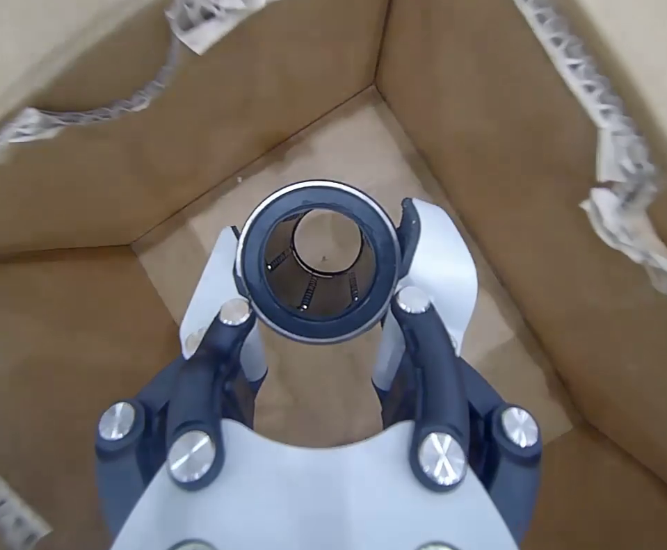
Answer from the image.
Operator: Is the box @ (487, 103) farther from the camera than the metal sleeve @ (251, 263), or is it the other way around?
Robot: the box
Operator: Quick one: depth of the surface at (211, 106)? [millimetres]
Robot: 135 millimetres
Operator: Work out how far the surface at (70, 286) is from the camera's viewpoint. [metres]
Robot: 0.18 metres
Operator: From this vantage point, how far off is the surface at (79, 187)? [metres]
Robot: 0.13 metres
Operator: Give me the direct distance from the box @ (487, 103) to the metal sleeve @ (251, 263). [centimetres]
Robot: 11 centimetres
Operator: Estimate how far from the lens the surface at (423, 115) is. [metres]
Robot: 0.18 metres
